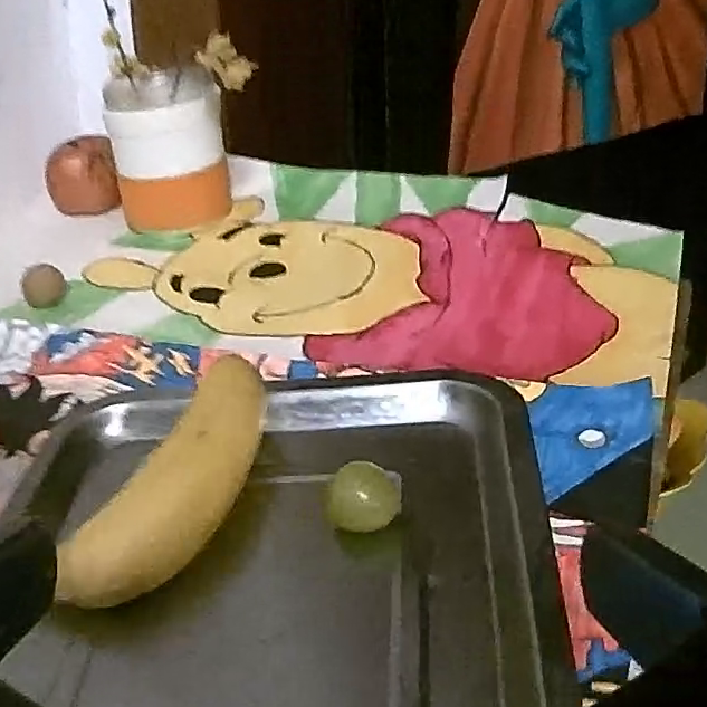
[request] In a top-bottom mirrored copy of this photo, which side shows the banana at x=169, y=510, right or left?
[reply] Left.
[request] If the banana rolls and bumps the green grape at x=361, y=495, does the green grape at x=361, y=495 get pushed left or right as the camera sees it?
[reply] Right.
